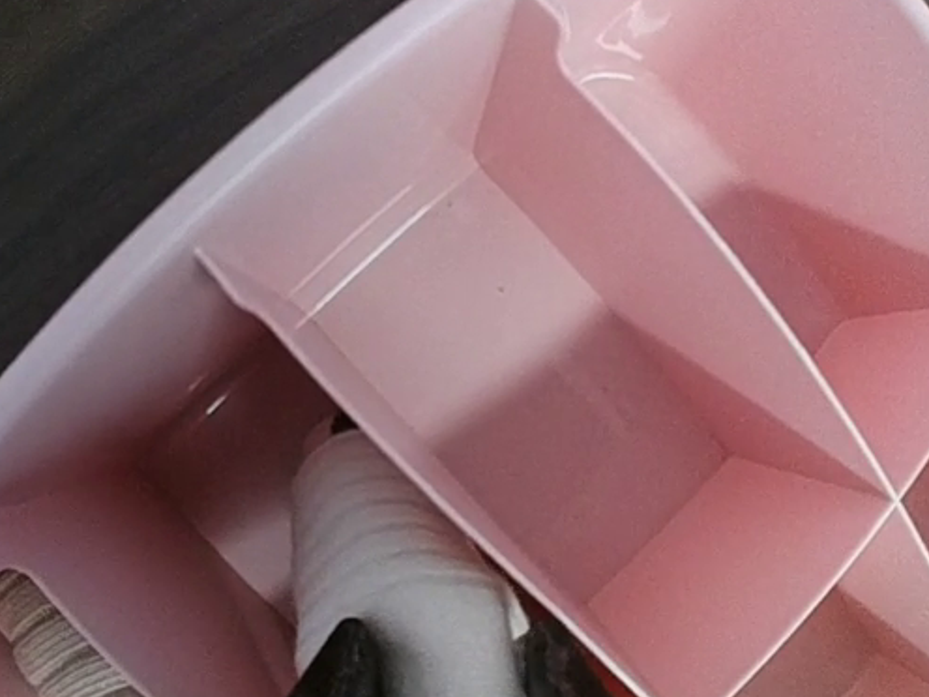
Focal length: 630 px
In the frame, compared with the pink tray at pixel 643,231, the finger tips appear lower.
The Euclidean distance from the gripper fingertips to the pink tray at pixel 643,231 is 81 millimetres.
